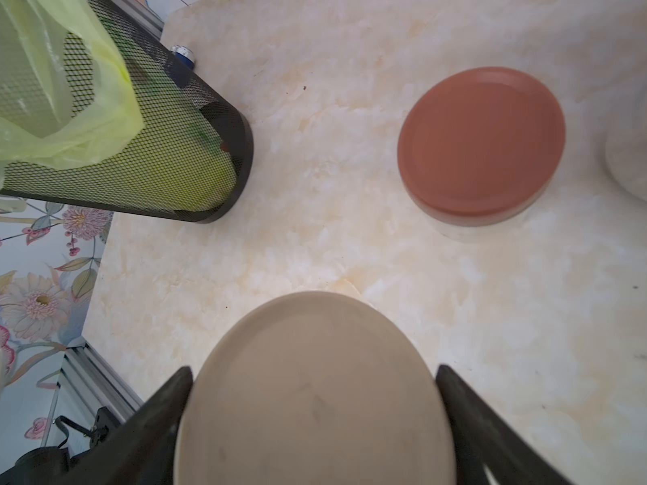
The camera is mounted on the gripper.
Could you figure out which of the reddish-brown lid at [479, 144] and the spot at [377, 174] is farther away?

Looks like the spot at [377, 174].

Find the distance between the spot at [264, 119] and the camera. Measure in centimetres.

39.3 cm.

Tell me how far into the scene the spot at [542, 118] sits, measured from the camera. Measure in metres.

The spot at [542, 118] sits about 0.139 m away.

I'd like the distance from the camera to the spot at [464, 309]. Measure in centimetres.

24.5 cm from the camera.

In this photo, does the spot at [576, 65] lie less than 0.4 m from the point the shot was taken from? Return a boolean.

True

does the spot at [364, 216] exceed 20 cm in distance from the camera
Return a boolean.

True

